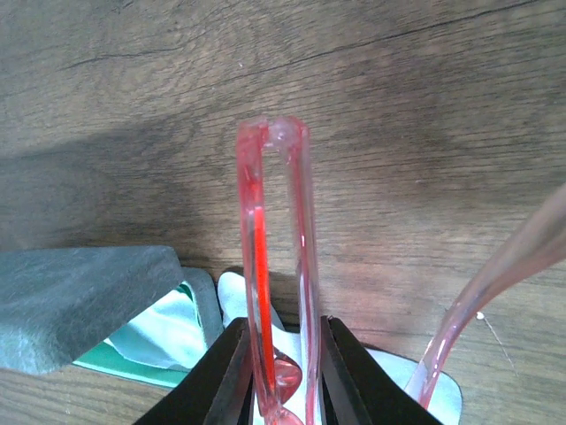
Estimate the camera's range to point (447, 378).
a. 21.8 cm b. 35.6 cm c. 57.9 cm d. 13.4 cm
d. 13.4 cm
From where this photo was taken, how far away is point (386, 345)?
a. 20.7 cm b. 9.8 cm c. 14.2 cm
c. 14.2 cm
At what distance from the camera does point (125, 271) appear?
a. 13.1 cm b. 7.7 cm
a. 13.1 cm
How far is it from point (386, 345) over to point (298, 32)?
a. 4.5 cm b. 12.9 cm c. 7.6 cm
b. 12.9 cm
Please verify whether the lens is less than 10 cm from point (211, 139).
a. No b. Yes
a. No
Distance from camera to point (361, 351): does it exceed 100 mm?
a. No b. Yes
a. No
